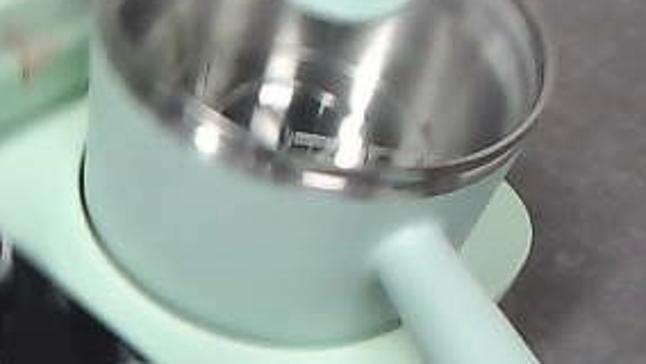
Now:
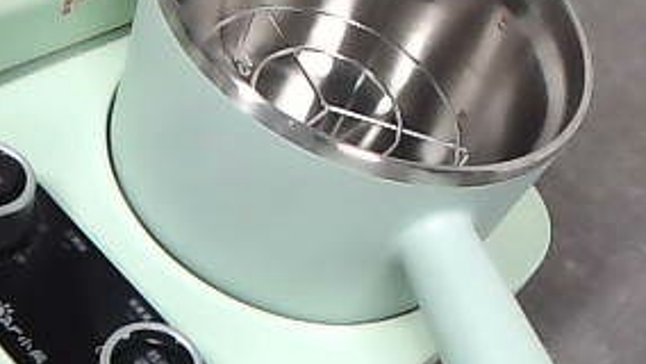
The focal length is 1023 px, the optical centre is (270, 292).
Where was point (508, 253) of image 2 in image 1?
[488, 255]
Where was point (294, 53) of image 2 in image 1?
[253, 87]
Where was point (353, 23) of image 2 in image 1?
[306, 50]
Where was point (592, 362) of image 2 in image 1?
[593, 352]
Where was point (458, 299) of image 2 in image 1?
[433, 309]
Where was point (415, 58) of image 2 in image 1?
[372, 74]
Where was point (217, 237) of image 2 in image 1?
[194, 277]
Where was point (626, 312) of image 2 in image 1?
[622, 298]
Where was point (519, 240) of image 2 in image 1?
[499, 240]
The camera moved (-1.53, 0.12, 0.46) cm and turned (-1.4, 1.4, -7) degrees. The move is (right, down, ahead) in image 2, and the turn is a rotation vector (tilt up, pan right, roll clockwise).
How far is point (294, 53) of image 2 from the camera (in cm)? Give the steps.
Match in image 1: (253, 87)
Lens distortion: small
Without the rotation = (253, 87) rotated by (1.4, -1.4, 7) degrees = (255, 59)
Parallax in x = 255 − 294 = -39 px
Pixels from centre = 255 − 270 = -15 px
Depth = (focal length × move right − pixels from centre × move ahead) / parallax = (1023 × (-1.53) − (-15) × 0.46) / (-39) = (-1565.19 − (-6.9)) / (-39) = -1558.29 / (-39) = 40.0 cm
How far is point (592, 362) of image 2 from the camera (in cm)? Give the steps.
Match in image 1: (593, 352)
Lens distortion: small
Without the rotation = (593, 352) rotated by (1.4, -1.4, 7) degrees = (557, 364)
Parallax in x = 557 − 592 = -35 px
Pixels from centre = 557 − 270 = 287 px
Depth = (focal length × move right − pixels from centre × move ahead) / parallax = (1023 × (-1.53) − 287 × 0.46) / (-35) = (-1565.19 − 132.02) / (-35) = -1697.21 / (-35) = 48.5 cm
